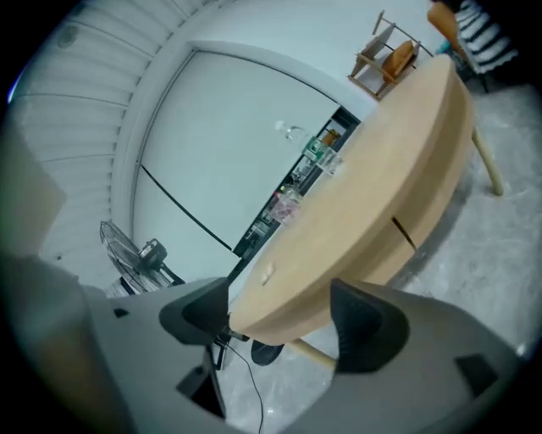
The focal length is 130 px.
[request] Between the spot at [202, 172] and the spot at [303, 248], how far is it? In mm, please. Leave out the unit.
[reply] 1304
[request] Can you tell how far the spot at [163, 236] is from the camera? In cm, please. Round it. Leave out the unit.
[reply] 151
